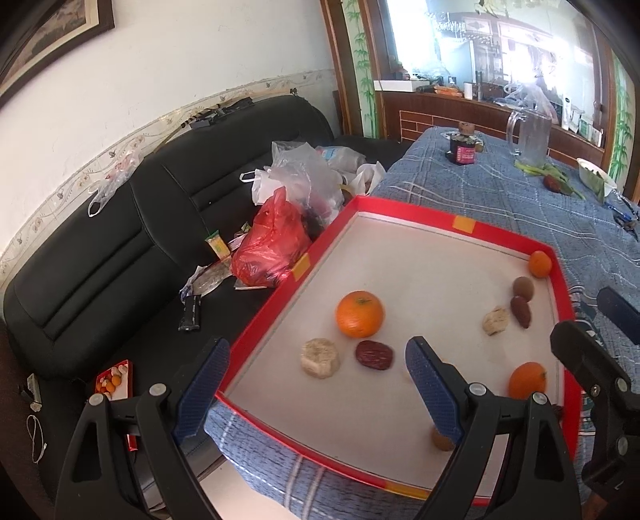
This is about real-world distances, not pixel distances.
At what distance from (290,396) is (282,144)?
0.803 meters

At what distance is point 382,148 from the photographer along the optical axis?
1.082m

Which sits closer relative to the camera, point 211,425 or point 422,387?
point 422,387

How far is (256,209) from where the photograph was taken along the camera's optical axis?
94.2 centimetres

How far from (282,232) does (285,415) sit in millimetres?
521

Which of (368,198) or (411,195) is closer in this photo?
(368,198)

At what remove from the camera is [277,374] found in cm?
16.3

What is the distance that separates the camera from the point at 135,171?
0.635 meters

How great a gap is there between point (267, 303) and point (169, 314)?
695 millimetres

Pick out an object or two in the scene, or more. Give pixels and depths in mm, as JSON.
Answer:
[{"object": "date", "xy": [374, 355], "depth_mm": 150}, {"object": "pale cake", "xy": [320, 358], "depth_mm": 152}]

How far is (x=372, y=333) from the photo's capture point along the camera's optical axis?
6.45 inches

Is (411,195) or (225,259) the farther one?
(225,259)

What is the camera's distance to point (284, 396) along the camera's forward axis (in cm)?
15.1

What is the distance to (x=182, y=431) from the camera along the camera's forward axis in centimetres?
5.6

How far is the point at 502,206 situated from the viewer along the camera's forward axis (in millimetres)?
289

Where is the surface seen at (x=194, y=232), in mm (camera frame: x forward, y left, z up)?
(795, 437, 135)

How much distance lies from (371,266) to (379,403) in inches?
5.05

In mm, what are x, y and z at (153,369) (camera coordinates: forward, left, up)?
(559, 476, -285)
